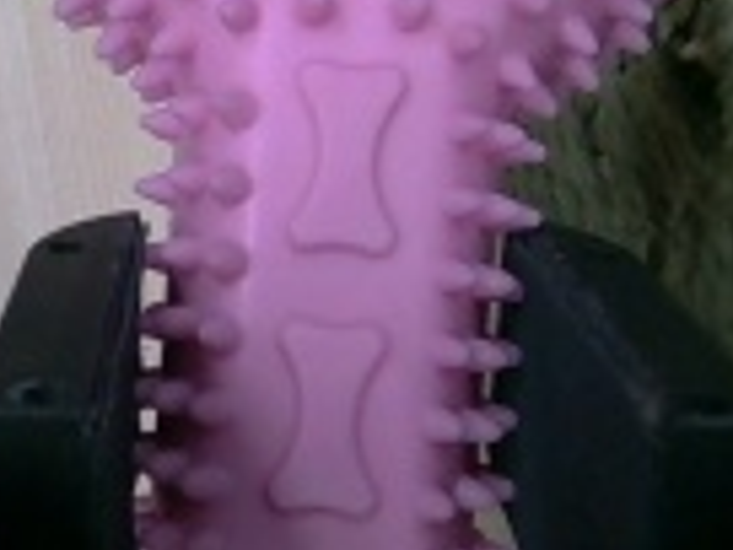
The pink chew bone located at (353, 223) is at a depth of 8 cm.
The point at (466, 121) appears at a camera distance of 8 cm.
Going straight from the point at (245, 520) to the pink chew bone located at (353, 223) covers 2 cm.
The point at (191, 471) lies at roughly 8 cm from the camera.
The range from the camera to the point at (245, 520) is 8 cm.
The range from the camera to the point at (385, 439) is 8 cm.
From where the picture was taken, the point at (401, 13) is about 8 cm away.
